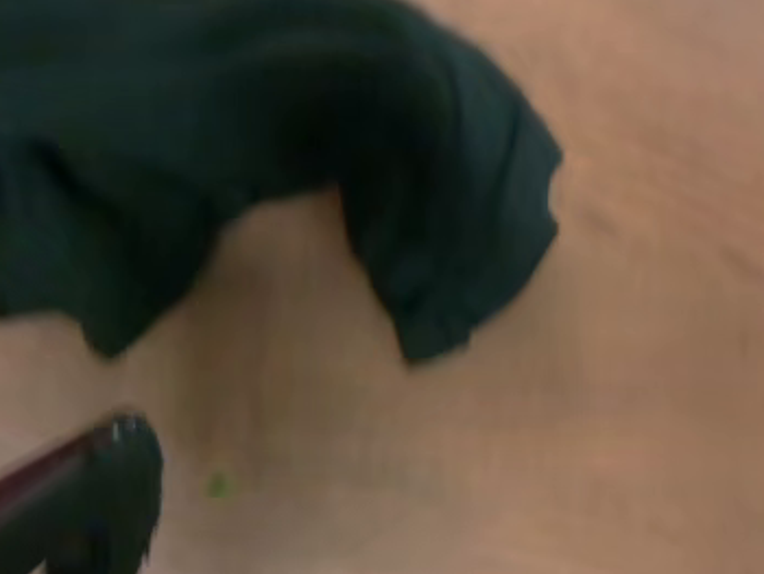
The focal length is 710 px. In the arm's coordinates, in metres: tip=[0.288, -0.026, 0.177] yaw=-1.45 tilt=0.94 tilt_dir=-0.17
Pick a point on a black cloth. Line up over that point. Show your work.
Black cloth: pixel (77, 103)
Spot straight below the gripper: (288, 488)
Error right in the image ≈ -0.085 m
Error up in the image ≈ 0.105 m
Image right, in the arm's axes = (cos(yaw), sin(yaw)) = (cos(-1.45), sin(-1.45)) = (0.121, -0.993)
Image up, in the arm's axes = (-sin(yaw), cos(yaw)) = (0.993, 0.121)
Move = error right * image right + error up * image up = -0.085 * (0.121, -0.993) + 0.105 * (0.993, 0.121) = (0.094, 0.097) m
Target = tip + move = (0.288, -0.026) + (0.094, 0.097) = (0.382, 0.071) m
Length of the move = sqrt(0.094^2 + 0.097^2) = 0.135 m
Lined up before the move (within 0.02 m)? 0.135 >= 0.02, so no
